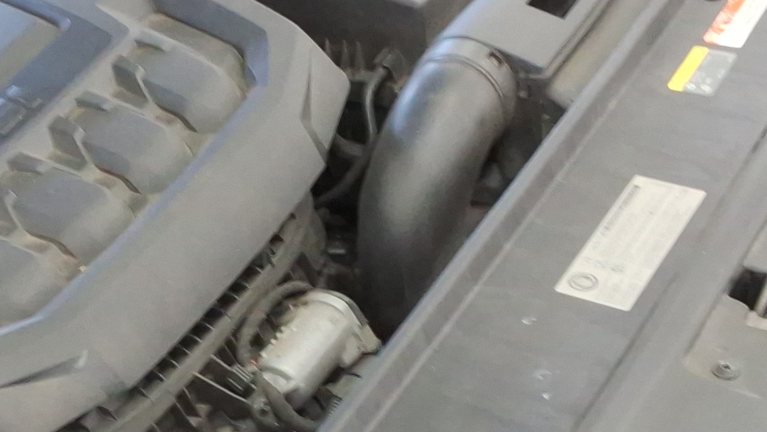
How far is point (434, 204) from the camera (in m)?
1.19
